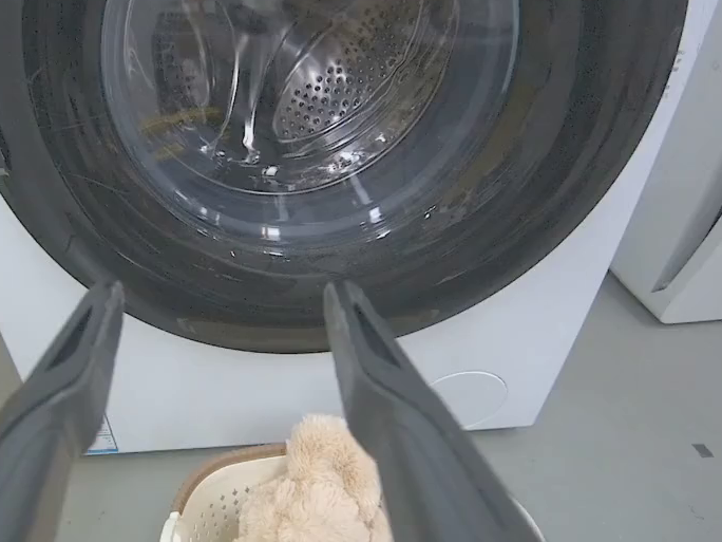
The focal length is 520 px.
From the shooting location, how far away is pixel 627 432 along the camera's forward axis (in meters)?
0.762

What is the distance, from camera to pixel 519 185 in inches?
17.61

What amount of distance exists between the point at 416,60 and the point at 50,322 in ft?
1.354

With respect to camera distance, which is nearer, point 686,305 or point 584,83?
point 584,83

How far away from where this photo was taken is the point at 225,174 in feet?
1.466

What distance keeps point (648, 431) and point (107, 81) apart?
78.0cm

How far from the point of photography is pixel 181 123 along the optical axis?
0.407m

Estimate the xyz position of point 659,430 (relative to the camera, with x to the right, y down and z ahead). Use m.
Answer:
(0.382, 0.210, 0.769)

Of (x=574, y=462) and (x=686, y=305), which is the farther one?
(x=686, y=305)

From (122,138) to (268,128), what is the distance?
126mm

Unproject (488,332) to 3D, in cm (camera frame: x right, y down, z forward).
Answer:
(12.7, 6.5, 58.4)

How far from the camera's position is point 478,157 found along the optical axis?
0.456 metres

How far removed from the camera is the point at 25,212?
13.75 inches

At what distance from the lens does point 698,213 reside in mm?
837

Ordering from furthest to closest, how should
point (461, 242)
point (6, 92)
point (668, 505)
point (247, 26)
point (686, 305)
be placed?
point (686, 305) → point (668, 505) → point (461, 242) → point (247, 26) → point (6, 92)

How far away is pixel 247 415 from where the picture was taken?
591 mm

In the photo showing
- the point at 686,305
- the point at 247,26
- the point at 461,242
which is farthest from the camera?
the point at 686,305

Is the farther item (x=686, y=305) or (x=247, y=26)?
(x=686, y=305)

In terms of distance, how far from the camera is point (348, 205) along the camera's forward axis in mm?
485

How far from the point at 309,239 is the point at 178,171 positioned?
0.135 m

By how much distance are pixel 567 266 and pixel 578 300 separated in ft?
0.175

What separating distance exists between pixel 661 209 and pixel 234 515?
0.775 meters

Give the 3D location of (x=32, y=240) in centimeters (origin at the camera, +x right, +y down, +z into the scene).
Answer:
(-28.4, -2.6, 39.4)
